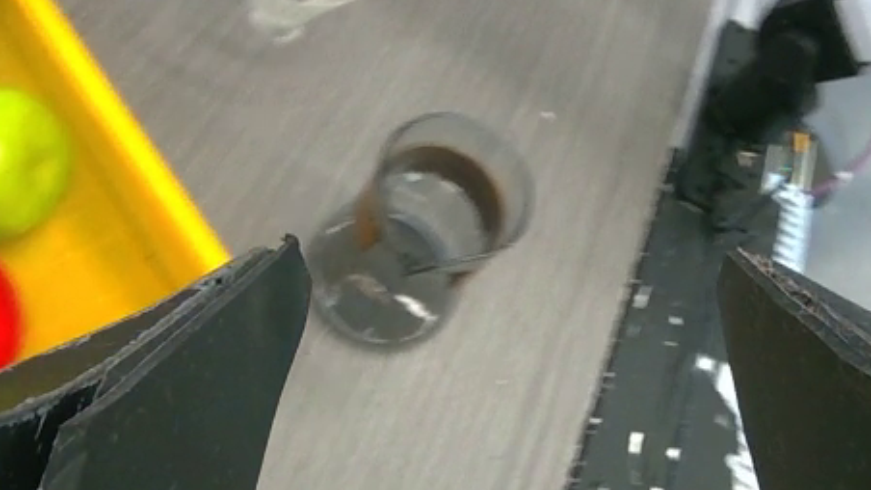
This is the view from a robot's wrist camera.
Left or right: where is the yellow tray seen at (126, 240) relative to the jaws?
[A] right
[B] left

B

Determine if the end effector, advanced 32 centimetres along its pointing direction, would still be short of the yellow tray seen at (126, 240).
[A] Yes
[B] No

B

